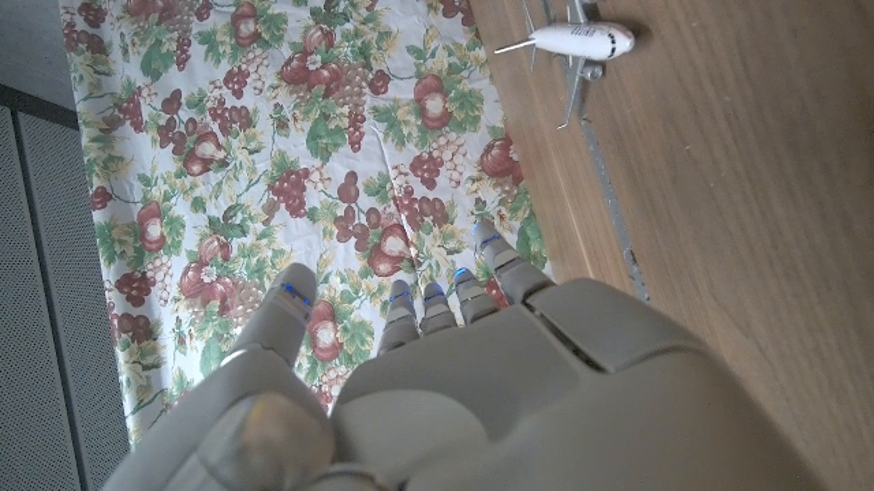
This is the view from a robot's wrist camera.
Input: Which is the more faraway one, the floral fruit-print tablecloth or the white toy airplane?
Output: floral fruit-print tablecloth
